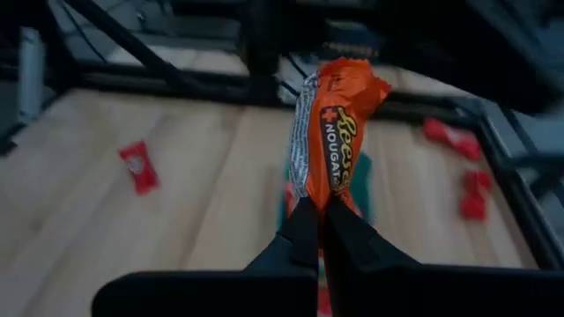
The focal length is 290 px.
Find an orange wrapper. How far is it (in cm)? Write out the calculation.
Pixel: (344, 93)
Edge pixels: (294, 120), (361, 141)
Span in the image = sqrt((361 - 294)^2 + (141 - 120)^2) = 70 px
Real span ≈ 2.7 cm
Depth = focal length * real span / span in the image = 290 * 2.7 / 70 = 11.2 cm
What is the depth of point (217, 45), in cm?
67.6
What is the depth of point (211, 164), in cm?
41.5
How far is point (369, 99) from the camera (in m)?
0.117
